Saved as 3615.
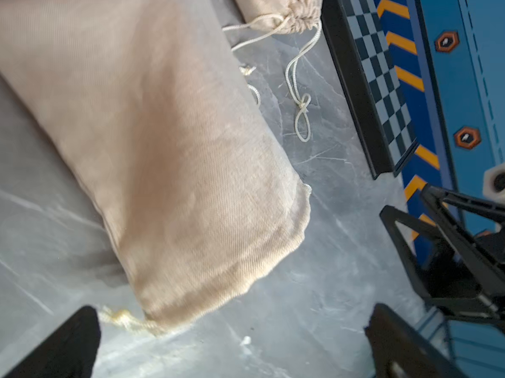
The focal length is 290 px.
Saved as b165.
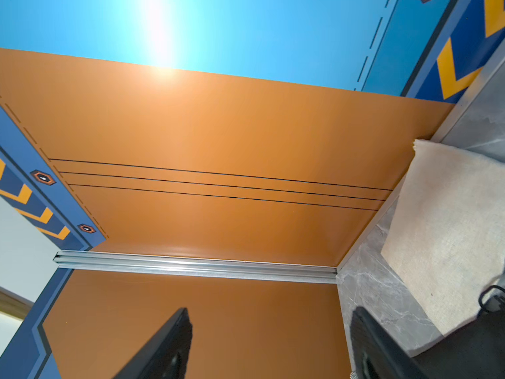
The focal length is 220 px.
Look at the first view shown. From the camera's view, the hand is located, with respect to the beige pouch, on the right.
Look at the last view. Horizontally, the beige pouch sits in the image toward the right.
